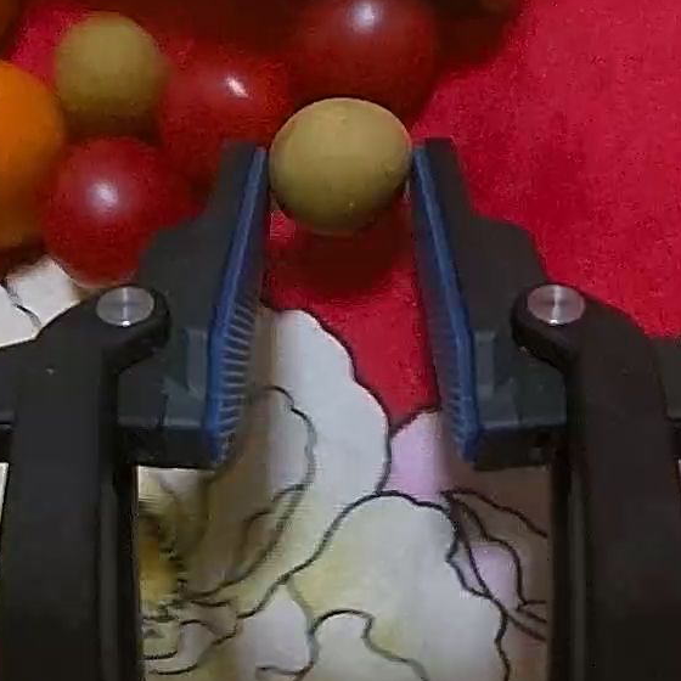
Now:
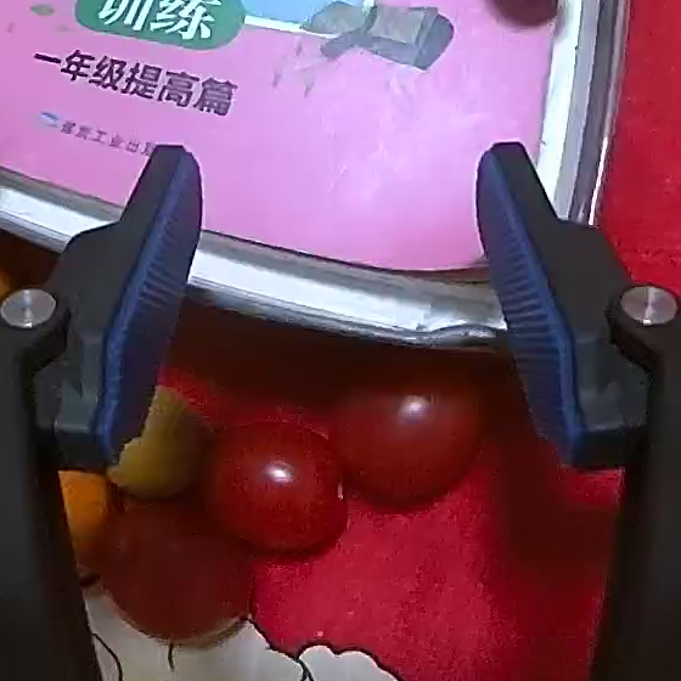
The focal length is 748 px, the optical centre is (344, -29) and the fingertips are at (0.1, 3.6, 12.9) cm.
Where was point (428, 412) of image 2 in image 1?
[381, 19]
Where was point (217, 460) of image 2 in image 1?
[176, 82]
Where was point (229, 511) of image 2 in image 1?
[185, 127]
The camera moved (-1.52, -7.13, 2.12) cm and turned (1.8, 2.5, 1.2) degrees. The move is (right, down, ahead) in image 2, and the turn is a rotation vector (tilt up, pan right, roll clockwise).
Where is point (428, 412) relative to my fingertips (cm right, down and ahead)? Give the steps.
Match in image 1: (381, 19)
Lens distortion: too large to triangulate
Depth ≈ 12.2 cm
Right of the camera ≈ 1.6 cm
Down from the camera ≈ 8.3 cm
Offset = (right, down, depth) - fingertips = (1.6, 8.3, 12.2) - (0.1, 3.6, 12.9) = (1.5, 4.7, -0.7) cm
Would the fingertips close on that exact spot? no
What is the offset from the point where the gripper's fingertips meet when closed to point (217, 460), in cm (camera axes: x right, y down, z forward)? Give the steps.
Match in image 1: (176, 82)
Lens distortion: too large to triangulate
Depth ≈ 12.5 cm
Right of the camera ≈ -2.6 cm
Down from the camera ≈ 9.8 cm
Offset = (right, down, depth) - fingertips = (-2.6, 9.8, 12.5) - (0.1, 3.6, 12.9) = (-2.7, 6.2, -0.4) cm
Would the fingertips close on that exact spot? no
